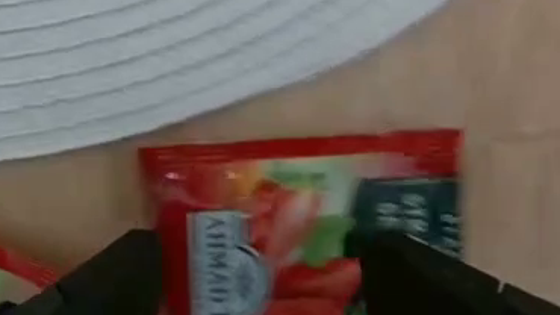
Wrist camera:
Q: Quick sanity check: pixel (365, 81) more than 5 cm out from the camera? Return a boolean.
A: true
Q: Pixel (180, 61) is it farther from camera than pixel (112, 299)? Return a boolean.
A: true
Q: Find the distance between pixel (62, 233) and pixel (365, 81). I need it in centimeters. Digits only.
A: 8.1
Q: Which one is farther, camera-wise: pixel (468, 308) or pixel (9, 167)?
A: pixel (9, 167)
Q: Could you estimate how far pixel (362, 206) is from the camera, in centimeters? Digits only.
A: 11.9
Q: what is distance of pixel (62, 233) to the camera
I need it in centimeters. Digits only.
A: 10.9
